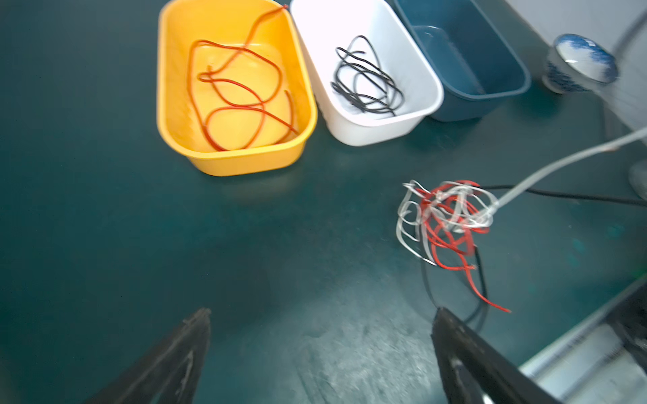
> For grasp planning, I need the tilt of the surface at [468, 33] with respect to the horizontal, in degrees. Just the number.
84
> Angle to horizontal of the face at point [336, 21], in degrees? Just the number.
77
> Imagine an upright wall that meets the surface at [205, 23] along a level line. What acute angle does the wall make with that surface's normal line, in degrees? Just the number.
81
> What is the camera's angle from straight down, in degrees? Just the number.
23
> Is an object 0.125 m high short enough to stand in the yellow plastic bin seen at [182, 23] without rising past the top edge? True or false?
false
